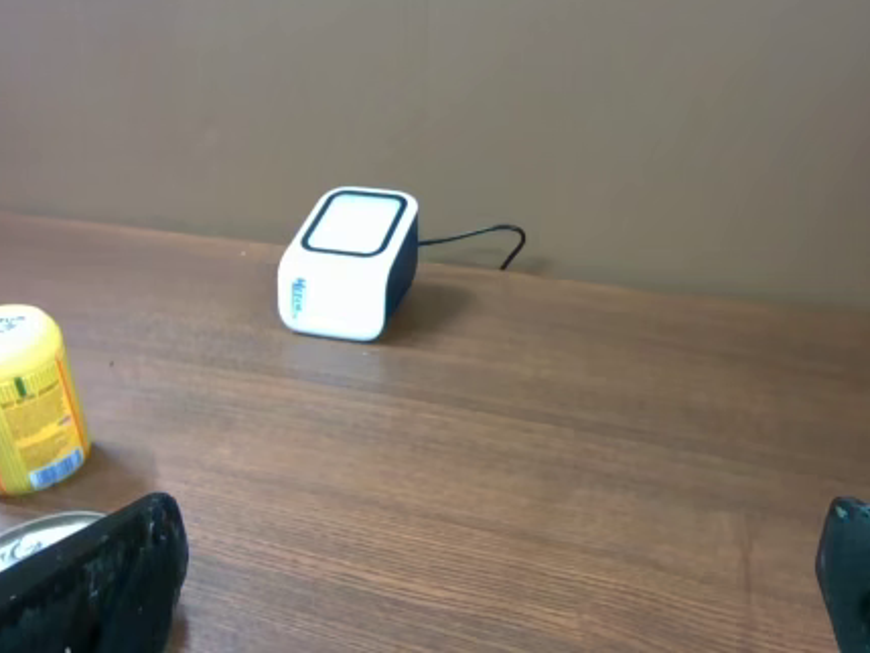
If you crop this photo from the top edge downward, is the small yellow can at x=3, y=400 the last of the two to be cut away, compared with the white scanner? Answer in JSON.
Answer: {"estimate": "yes"}
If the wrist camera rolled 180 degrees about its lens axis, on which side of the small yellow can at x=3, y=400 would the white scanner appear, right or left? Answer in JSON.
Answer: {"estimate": "left"}
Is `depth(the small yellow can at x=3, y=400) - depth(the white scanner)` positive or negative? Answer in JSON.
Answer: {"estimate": "negative"}
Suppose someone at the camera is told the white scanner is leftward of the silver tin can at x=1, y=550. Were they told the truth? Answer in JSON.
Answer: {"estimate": "no"}
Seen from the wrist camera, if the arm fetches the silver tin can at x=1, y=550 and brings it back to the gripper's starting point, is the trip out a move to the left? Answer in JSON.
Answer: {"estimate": "yes"}
